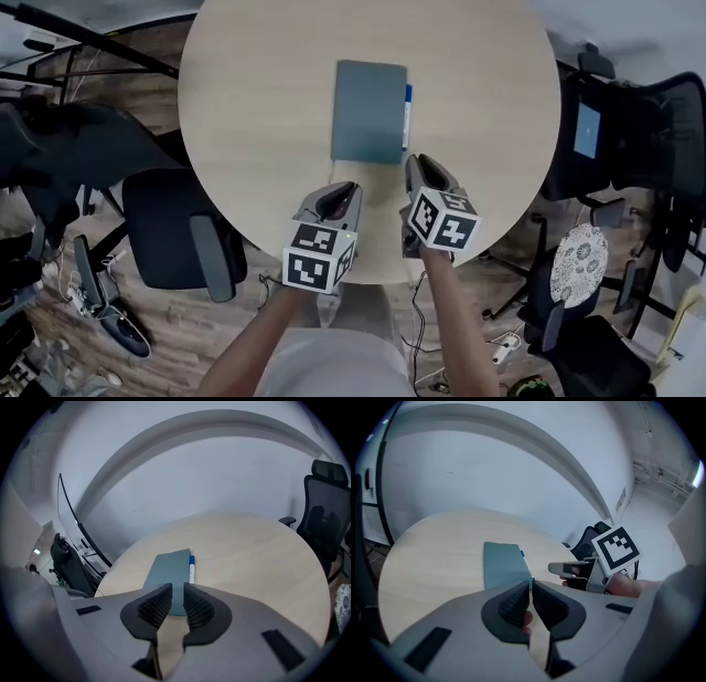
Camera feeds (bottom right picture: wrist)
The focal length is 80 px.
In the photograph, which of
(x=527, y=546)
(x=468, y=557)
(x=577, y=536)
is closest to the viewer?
(x=468, y=557)

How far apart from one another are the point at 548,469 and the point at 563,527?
0.81 m

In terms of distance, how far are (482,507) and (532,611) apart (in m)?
0.81

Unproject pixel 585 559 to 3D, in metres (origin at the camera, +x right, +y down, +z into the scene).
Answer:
(0.102, 0.033, 0.136)

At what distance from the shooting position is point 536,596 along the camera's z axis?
9.6cm

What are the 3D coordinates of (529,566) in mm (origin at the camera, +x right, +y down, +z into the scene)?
(-2, 103, 337)

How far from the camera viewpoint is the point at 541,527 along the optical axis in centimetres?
105.1

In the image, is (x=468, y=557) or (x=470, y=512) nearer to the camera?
(x=468, y=557)

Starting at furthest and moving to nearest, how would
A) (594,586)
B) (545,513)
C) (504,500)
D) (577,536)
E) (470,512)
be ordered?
(577,536), (545,513), (504,500), (470,512), (594,586)

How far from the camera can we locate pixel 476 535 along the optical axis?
1.162 feet

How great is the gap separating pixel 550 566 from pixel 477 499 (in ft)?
2.52

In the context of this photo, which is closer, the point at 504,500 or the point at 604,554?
the point at 604,554

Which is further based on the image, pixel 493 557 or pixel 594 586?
pixel 493 557

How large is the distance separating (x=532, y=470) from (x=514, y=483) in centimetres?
19.5

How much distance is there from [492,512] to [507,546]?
451 millimetres

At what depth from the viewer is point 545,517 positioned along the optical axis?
0.98 meters

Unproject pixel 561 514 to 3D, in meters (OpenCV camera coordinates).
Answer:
(0.411, -0.361, 1.042)

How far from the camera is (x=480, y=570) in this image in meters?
0.23

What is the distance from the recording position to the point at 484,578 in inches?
8.50

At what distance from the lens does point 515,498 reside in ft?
2.36

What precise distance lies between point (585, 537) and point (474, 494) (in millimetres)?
1479

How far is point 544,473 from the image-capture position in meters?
0.66

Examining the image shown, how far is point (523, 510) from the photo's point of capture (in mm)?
824
